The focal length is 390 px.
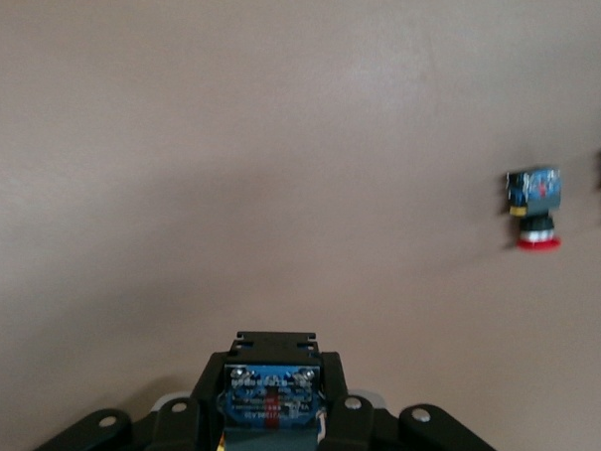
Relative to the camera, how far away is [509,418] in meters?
0.442

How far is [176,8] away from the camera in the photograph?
12.76 inches

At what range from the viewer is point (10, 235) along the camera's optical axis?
360 mm

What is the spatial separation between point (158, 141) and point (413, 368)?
351 millimetres

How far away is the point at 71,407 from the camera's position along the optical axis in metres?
0.405

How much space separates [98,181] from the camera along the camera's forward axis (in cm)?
35.3

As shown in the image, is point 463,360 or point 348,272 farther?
point 463,360

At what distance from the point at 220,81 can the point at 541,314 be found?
40.8 centimetres

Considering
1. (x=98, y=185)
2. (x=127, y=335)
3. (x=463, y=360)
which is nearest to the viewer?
(x=98, y=185)

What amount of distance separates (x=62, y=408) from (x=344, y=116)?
1.385 ft

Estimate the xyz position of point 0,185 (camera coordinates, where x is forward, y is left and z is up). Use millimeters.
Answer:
(349, 275, 37)

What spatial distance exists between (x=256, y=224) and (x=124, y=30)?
20.1 centimetres

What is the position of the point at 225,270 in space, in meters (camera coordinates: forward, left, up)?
(0.381, 0.075, -0.045)

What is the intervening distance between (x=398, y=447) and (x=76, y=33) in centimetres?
38.1

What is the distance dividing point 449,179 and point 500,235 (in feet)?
0.269

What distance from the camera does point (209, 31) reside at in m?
0.330

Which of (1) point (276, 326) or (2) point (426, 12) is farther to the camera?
(1) point (276, 326)

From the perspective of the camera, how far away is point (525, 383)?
0.433 m

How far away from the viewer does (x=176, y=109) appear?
1.126 ft

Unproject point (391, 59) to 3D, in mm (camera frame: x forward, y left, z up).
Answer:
(344, -81, 148)

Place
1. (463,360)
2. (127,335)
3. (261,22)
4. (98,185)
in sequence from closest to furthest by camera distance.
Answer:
(261,22)
(98,185)
(127,335)
(463,360)

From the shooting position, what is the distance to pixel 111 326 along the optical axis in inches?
15.24

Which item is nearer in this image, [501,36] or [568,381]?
[501,36]
